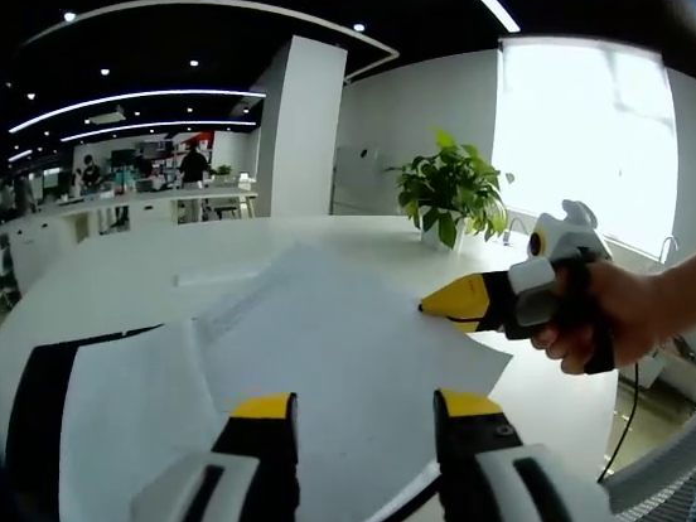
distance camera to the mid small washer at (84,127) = Can't see any mid small washer.
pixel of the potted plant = (444,189)
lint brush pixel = No lint brush in this image.
